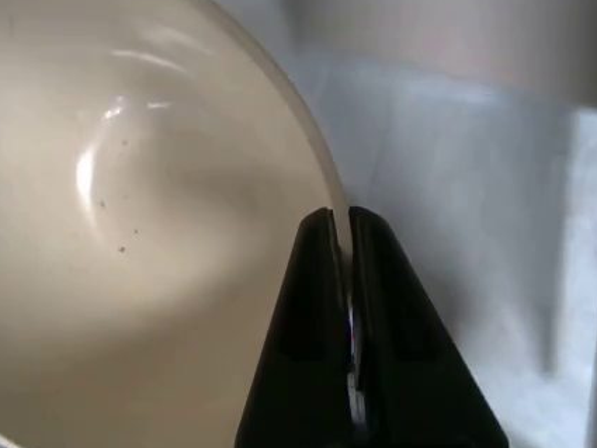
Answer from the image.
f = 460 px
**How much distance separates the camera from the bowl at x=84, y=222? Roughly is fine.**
19 cm

